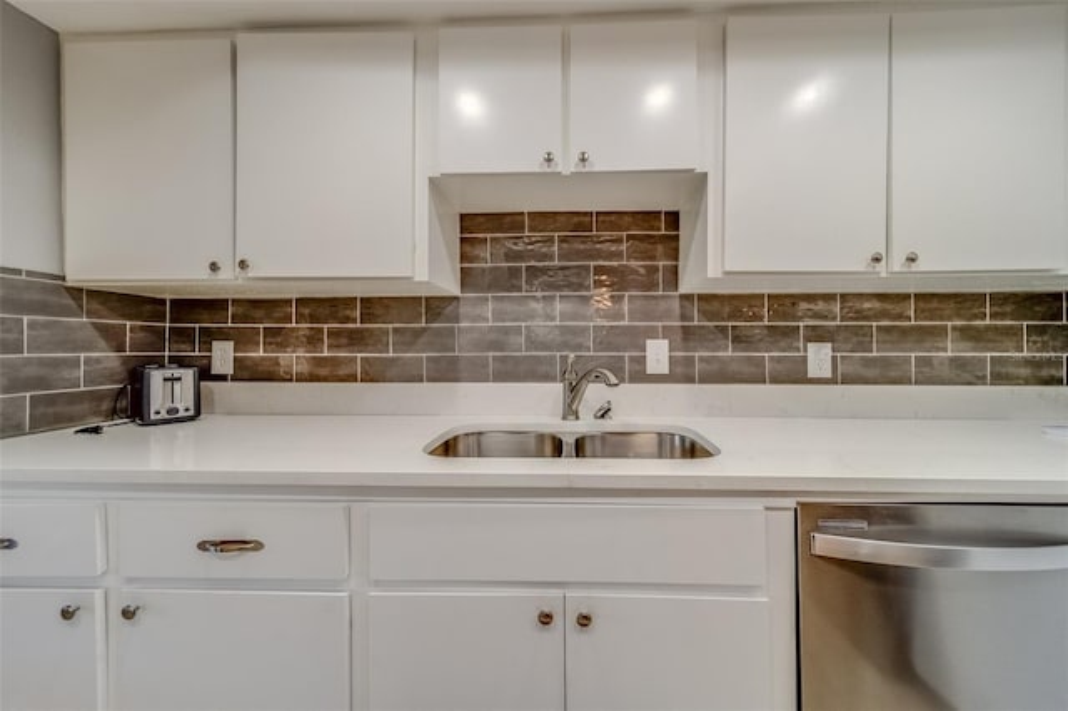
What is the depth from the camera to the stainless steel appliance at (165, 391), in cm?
154.2
